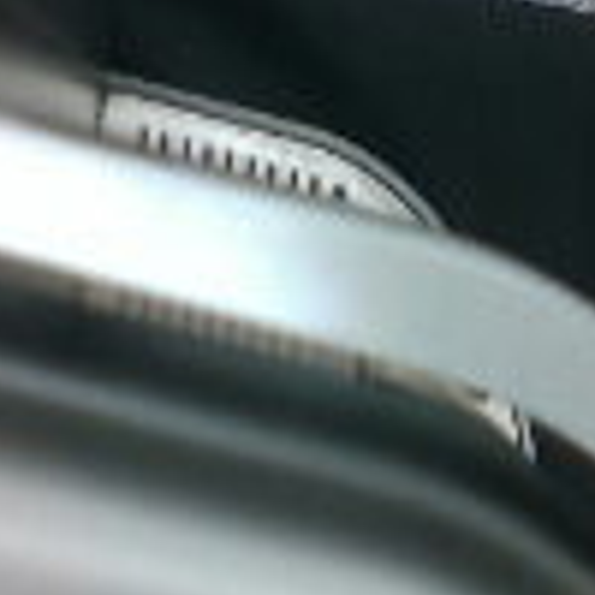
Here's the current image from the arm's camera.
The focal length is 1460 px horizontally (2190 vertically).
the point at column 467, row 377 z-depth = 0.101m
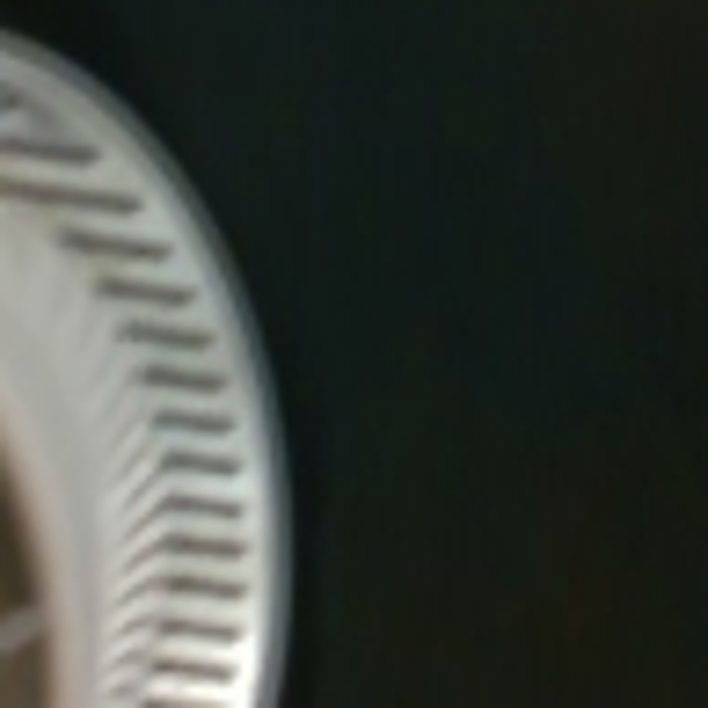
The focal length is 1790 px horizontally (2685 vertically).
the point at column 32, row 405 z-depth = 0.308m
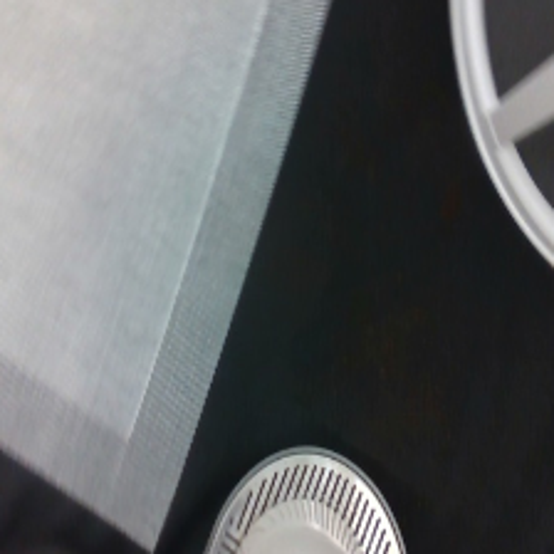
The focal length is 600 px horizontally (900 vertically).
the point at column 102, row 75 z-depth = 0.454m
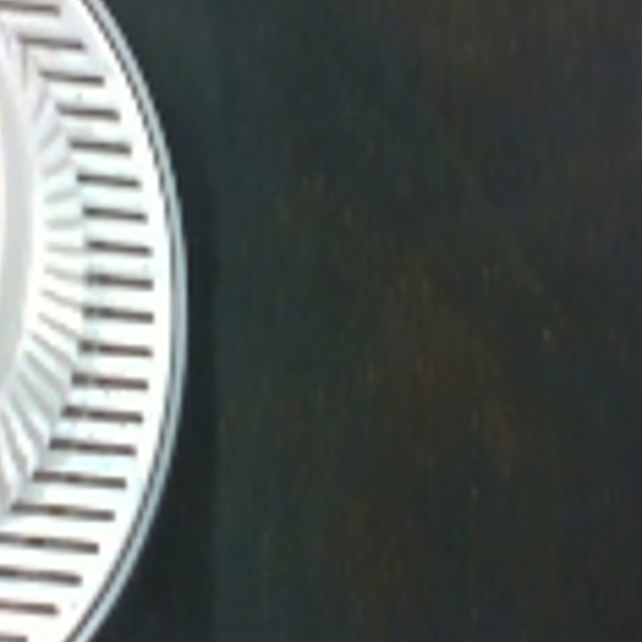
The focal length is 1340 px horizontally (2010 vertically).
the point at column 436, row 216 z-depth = 0.373m
